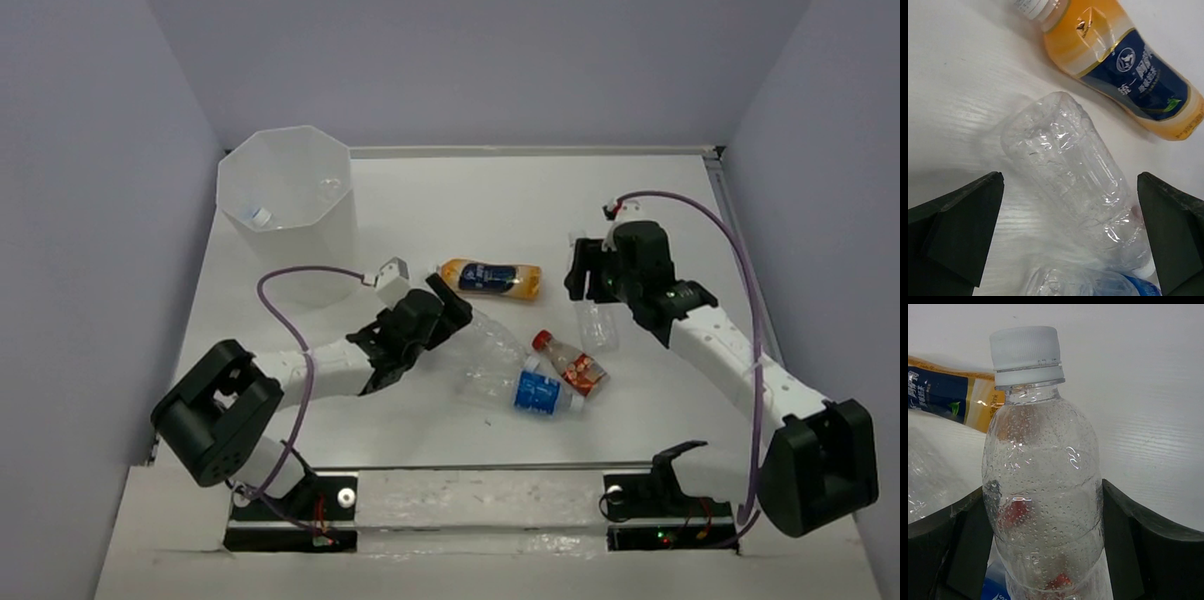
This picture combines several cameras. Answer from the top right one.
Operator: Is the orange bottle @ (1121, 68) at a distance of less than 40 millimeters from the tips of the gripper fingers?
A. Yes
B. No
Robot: B
